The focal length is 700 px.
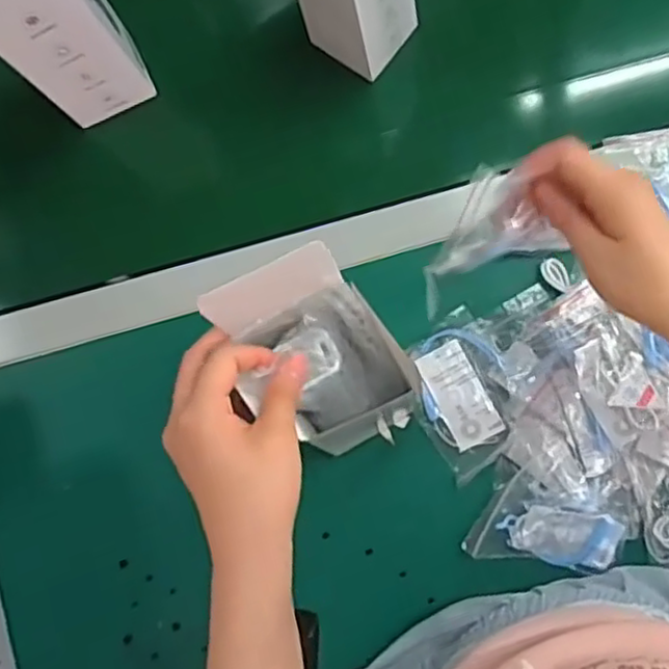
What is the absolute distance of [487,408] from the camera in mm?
543

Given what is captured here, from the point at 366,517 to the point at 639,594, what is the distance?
20.6cm

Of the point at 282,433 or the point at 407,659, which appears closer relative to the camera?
the point at 282,433

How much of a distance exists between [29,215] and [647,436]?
93.5 centimetres

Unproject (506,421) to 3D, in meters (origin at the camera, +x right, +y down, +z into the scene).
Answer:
(0.135, 0.067, 0.540)

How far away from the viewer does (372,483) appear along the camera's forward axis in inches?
22.07

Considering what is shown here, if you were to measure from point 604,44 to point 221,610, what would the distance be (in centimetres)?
100.8

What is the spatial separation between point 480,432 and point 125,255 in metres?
0.802

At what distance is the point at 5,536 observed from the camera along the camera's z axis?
605mm

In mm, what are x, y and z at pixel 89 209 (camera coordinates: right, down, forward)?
(-376, -200, 1139)

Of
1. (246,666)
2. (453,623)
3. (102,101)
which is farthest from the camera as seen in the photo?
(102,101)

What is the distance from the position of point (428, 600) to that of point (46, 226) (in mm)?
837

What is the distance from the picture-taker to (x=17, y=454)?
2.034ft

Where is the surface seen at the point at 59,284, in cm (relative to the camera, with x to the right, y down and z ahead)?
(-41.2, -8.2, 113.1)

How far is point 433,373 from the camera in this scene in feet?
1.821

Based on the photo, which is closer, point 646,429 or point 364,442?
point 646,429

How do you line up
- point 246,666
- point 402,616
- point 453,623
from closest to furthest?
1. point 246,666
2. point 453,623
3. point 402,616

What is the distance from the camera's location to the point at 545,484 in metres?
0.524

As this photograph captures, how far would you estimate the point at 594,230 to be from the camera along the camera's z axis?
33.0 centimetres

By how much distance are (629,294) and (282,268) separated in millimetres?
175

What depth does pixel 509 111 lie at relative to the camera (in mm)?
1112

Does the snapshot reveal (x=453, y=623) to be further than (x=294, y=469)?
Yes

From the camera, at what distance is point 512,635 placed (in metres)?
0.428
